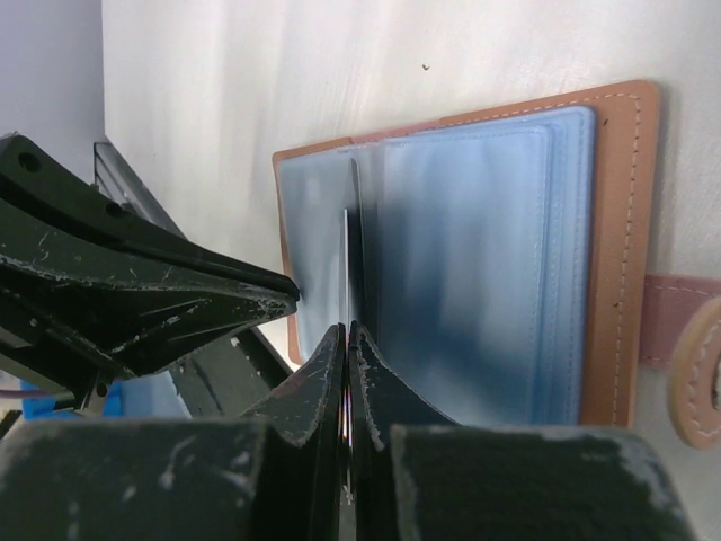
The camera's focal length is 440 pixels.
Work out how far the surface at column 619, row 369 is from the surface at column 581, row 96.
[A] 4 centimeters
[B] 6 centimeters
B
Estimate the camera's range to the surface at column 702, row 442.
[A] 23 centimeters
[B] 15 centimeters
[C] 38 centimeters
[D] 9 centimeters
D
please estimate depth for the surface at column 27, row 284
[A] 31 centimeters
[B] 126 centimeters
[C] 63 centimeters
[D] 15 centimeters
D
